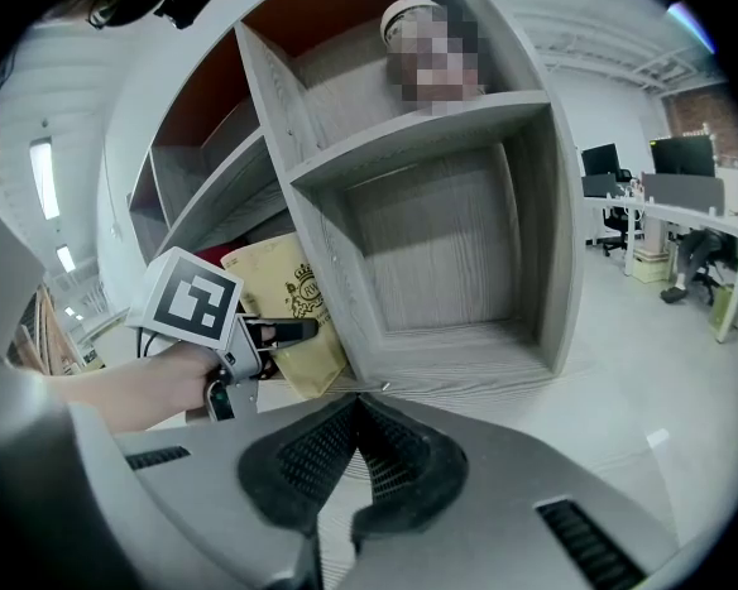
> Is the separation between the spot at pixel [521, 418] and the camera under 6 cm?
Nope.
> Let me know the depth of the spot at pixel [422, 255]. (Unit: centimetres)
28.8 cm.
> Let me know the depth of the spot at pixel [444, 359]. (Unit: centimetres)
25.5 cm.
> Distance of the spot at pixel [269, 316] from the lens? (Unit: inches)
8.2 in.
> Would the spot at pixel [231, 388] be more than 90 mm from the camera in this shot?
Yep.
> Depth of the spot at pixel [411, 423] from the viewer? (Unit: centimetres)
6.9 cm.
